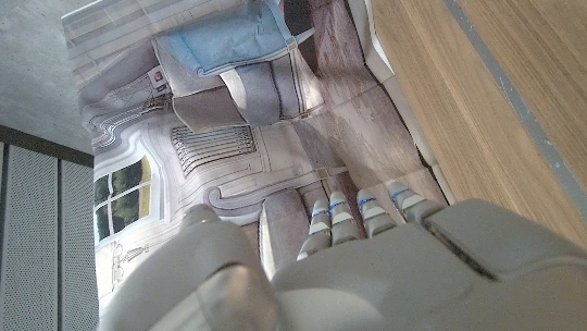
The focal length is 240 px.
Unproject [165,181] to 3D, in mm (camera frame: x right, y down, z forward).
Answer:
(-315, 38, 609)

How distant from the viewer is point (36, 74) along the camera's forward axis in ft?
3.273

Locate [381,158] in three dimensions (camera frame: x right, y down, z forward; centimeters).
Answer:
(20.0, -1.3, 54.2)

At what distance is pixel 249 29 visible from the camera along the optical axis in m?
0.652

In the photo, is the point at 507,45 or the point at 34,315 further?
the point at 34,315

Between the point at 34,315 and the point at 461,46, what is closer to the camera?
the point at 461,46

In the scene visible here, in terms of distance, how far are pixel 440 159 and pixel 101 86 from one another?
0.962m

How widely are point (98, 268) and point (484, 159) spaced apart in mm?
850

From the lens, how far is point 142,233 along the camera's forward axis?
0.570 m

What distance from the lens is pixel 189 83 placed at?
0.733 metres

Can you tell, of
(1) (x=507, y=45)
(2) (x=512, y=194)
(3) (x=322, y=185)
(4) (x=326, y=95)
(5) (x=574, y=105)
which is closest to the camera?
(5) (x=574, y=105)

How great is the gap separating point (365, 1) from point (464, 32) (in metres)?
0.363

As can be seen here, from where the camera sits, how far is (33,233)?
1086 millimetres

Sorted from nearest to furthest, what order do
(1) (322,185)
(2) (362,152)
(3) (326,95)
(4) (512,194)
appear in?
1. (4) (512,194)
2. (1) (322,185)
3. (2) (362,152)
4. (3) (326,95)

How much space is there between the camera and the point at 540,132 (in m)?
0.248

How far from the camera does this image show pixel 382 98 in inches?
23.66

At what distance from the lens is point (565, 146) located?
0.226 metres

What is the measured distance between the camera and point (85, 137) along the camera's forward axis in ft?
4.363

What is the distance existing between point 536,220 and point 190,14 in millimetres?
951

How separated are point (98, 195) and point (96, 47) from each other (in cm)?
44.9

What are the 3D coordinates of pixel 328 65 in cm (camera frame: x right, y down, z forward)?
(9.5, -23.9, 65.5)

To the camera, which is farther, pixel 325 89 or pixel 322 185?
pixel 325 89

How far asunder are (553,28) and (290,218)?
40.5cm
